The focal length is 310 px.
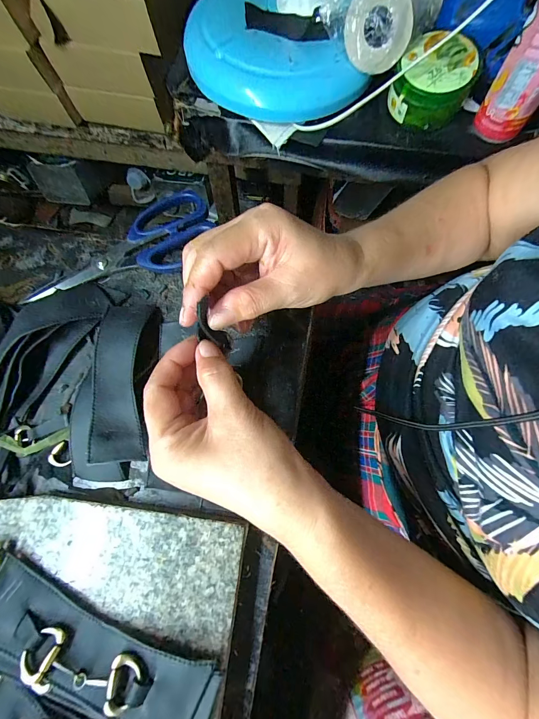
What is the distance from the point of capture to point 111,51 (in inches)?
22.22

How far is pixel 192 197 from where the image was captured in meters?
0.296

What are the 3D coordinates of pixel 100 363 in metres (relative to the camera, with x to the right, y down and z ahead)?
(-0.134, 0.003, 0.242)

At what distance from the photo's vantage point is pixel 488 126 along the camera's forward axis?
0.408m

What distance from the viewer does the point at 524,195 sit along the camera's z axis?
0.772 feet

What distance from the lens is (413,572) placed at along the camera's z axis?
193 millimetres

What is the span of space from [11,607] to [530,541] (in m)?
0.316

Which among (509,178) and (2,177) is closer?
(509,178)

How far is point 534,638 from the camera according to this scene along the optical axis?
0.634 feet

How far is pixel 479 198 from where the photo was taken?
266 millimetres

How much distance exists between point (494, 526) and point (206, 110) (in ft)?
1.997

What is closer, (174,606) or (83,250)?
(174,606)

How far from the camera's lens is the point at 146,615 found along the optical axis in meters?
0.199

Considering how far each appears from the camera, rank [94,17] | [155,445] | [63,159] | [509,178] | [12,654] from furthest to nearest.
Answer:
[63,159] > [94,17] > [509,178] > [12,654] > [155,445]

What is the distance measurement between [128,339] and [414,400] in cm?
25.0

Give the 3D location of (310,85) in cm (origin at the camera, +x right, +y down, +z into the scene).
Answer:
(5.6, -37.6, 41.9)

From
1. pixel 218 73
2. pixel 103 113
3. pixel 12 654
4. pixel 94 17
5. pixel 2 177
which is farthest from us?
pixel 2 177

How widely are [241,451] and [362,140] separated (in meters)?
0.495

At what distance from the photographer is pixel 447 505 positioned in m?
0.247

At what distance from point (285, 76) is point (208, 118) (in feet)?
0.437

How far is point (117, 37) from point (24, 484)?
28.98 inches

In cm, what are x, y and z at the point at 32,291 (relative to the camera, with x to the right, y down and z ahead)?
(-22.3, -6.4, 28.6)

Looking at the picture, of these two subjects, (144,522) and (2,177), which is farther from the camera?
(2,177)
